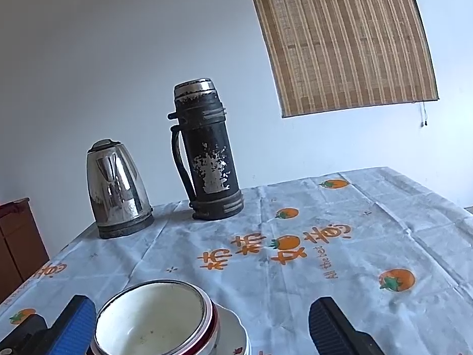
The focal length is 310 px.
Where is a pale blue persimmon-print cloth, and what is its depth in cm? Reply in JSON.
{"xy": [448, 296], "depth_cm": 28.1}
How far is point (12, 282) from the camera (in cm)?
211.2
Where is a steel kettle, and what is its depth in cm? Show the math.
Pixel: (120, 205)
Opposite edges: (89, 194), (141, 180)
Size in pixels = √((141 - 89)² + (194 - 180)²) = 54 px
Real size ≈ 14.8 cm
Depth = focal length × real size / size in pixels = 310 × 14.8 / 54 = 85.0 cm
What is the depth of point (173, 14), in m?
1.743
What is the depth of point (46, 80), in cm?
203.5
